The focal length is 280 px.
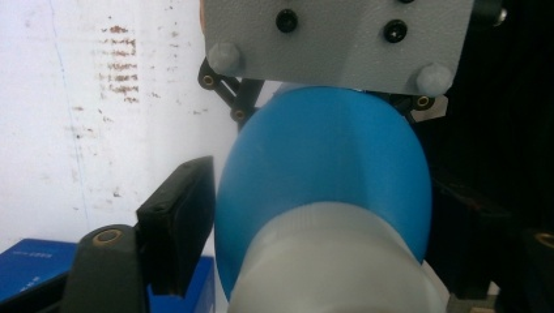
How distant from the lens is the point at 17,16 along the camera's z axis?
0.928 ft

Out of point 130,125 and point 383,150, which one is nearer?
point 383,150

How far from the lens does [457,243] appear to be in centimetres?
7.8

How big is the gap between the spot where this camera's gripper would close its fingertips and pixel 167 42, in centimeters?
25.6

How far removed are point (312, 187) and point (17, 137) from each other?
40.3cm

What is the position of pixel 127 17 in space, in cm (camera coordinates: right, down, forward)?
(-15.3, -14.3, 28.6)

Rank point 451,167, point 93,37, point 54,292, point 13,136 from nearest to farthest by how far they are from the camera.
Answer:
point 54,292 < point 93,37 < point 13,136 < point 451,167

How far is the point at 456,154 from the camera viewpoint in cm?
41.8

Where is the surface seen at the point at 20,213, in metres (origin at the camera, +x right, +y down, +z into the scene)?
(-0.339, 0.074, 0.371)

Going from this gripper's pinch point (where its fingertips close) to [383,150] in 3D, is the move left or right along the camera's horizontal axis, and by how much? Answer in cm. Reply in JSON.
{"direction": "right", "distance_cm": 2.0}

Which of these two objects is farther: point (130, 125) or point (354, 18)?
point (130, 125)

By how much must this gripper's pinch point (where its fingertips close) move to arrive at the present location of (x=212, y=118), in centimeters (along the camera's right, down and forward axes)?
(-8.4, -5.3, 21.1)

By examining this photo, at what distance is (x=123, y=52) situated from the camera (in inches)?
11.74

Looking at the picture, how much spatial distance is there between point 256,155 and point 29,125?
1.217 feet

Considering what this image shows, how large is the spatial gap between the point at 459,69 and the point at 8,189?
2.036ft

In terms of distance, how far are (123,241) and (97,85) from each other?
12.08 inches

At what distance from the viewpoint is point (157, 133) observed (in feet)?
1.09

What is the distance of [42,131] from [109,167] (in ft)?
0.27

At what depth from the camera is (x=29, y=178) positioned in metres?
0.35

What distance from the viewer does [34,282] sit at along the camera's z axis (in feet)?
1.09

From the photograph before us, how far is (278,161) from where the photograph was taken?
79 mm

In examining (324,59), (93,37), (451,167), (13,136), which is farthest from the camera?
(451,167)

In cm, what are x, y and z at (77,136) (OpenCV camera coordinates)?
(-23.4, -2.5, 33.0)

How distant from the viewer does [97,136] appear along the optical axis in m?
0.33

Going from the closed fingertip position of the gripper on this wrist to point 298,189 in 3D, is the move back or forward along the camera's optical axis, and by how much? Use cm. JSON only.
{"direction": "back", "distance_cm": 3.9}

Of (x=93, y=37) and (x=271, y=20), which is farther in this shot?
(x=93, y=37)

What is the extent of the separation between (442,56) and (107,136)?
35.3 cm
